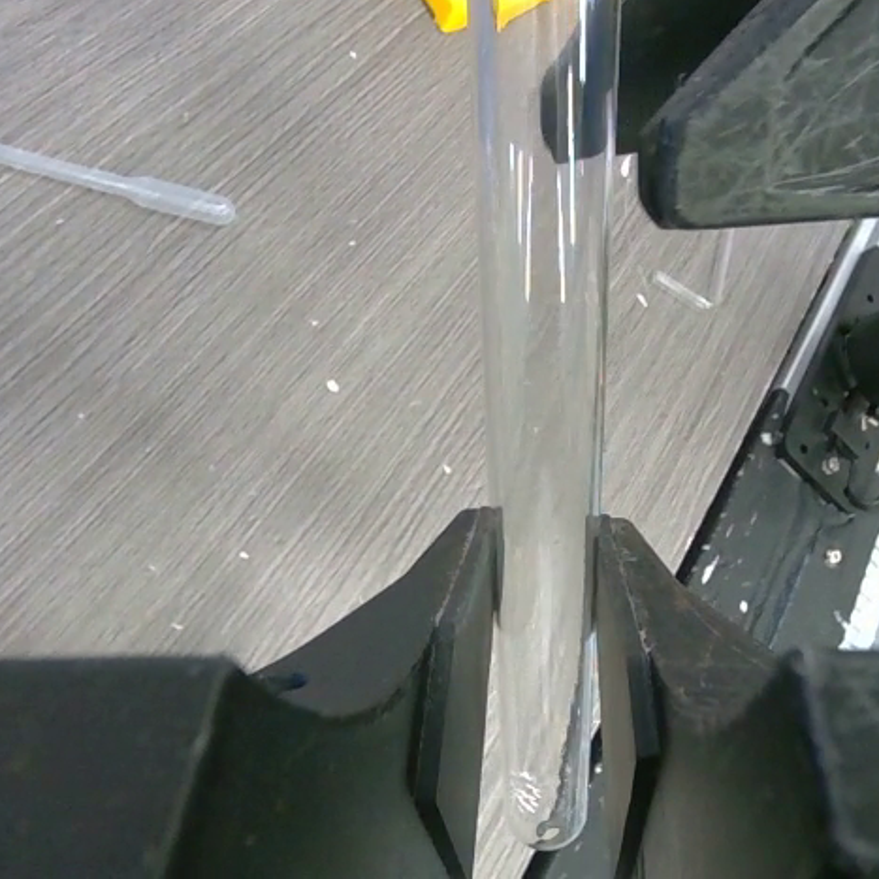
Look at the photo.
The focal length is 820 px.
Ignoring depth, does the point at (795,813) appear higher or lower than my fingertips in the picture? lower
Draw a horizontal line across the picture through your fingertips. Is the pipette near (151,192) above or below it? above
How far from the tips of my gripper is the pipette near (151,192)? roughly 26.6 cm
